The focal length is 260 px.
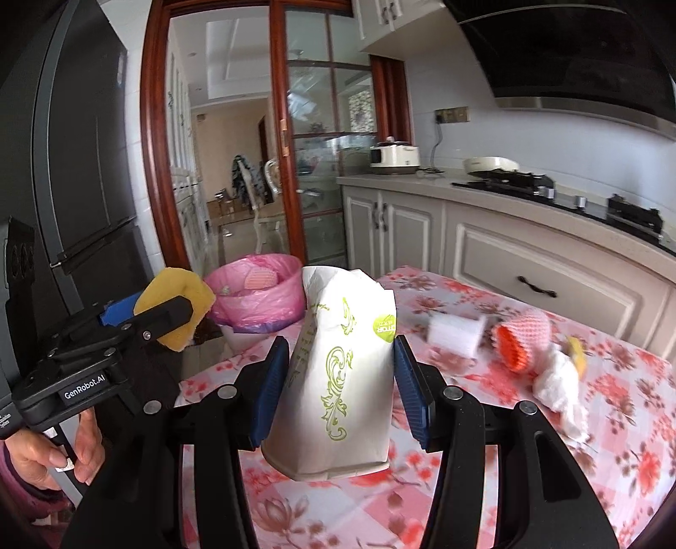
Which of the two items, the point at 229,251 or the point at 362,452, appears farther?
the point at 229,251

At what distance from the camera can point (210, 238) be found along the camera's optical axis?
366.9 centimetres

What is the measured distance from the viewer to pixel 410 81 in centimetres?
130.5

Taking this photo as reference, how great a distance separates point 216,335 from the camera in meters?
1.455

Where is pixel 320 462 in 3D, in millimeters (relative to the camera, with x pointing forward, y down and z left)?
(83, 71, 8)

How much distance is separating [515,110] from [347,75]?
41.28 inches

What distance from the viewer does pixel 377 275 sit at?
4.351 ft

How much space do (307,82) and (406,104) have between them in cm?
65.8

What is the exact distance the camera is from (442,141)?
1.297 metres

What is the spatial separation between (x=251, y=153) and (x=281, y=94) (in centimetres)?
456.1

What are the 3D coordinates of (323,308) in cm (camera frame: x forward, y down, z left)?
(10.0, 1.1, 0.7)

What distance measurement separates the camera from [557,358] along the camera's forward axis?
23.9cm

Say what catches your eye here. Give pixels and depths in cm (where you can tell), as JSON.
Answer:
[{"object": "pink-and-orange foam fruit net", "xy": [522, 340]}, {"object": "white paper carton", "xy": [342, 380], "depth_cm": 9.7}, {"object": "white foam block", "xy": [456, 336], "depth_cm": 36.5}, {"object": "crumpled white plastic bag", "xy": [558, 389]}]

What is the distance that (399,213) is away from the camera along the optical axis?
1015mm

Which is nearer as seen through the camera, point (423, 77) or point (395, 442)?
point (395, 442)

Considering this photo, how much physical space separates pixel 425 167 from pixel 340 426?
1672 millimetres

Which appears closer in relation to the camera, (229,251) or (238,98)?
(229,251)

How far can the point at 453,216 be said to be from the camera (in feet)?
2.489
